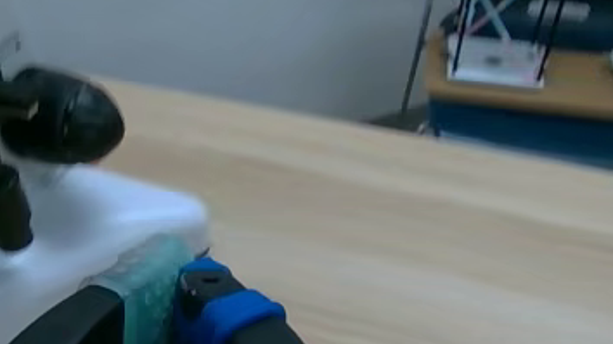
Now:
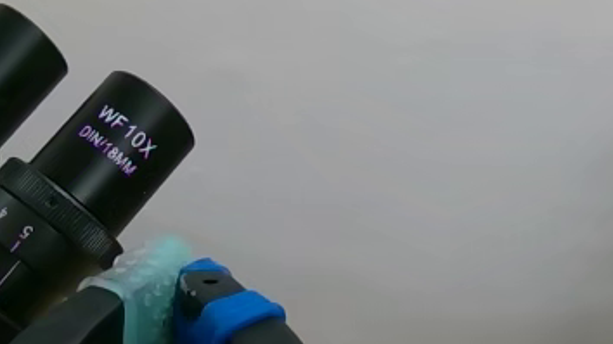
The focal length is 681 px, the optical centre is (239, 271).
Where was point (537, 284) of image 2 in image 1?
[311, 18]
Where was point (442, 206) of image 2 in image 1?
out of view
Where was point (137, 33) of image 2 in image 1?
out of view
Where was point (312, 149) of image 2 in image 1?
out of view
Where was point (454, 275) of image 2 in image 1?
[240, 27]
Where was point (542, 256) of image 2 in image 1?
out of view
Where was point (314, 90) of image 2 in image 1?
out of view
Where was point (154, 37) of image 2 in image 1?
out of view
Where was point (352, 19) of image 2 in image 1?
out of view
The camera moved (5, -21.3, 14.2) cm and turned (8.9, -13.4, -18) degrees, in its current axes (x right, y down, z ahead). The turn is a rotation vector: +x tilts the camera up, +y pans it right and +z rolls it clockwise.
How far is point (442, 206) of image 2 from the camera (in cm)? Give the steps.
In image 1: out of view, so can't triangulate
Depth by eye ~ 112.2 cm
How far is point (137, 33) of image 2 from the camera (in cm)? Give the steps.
In image 1: out of view, so can't triangulate
Depth by eye ~ 91.2 cm
